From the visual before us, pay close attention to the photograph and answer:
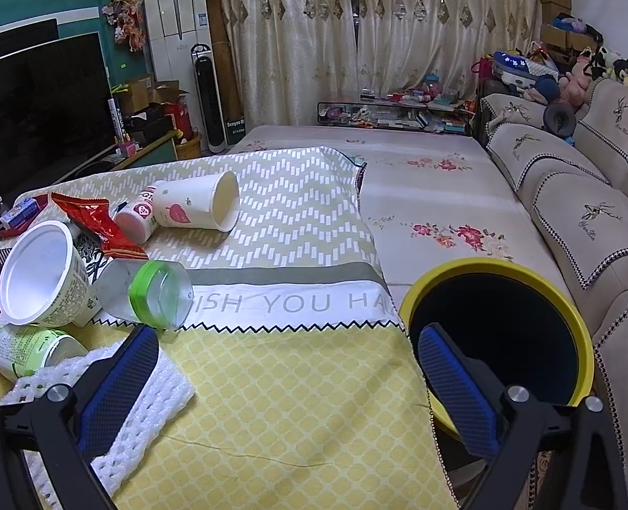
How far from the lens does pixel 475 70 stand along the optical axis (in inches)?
80.29

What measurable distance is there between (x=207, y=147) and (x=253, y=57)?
93.9 centimetres

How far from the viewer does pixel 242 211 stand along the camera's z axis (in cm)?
36.9

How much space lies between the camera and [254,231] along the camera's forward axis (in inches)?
13.19

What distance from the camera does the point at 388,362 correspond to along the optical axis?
0.209 m

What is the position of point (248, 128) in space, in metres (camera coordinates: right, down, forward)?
(-0.575, -1.132, 2.629)

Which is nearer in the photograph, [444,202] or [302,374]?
[302,374]

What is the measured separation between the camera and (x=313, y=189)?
388mm

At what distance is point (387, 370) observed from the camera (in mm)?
204

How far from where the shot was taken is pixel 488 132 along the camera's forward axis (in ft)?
5.656

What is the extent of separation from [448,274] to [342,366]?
0.646 ft

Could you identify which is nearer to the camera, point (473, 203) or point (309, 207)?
point (309, 207)

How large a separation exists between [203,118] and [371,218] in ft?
5.670

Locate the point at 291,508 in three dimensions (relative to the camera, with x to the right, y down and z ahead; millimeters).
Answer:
(-9, 141, 133)

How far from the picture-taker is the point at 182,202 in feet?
0.990

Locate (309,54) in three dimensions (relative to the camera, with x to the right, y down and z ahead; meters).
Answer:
(-0.010, -1.718, 2.314)

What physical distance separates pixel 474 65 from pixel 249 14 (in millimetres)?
1971

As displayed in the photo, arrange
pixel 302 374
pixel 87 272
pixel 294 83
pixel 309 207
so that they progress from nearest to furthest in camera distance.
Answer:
pixel 302 374, pixel 87 272, pixel 309 207, pixel 294 83

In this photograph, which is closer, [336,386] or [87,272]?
[336,386]

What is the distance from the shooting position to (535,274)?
319 millimetres

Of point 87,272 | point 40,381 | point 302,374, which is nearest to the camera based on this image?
point 40,381

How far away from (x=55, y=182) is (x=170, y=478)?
1869 millimetres

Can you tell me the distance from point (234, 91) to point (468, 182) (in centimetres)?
212.6
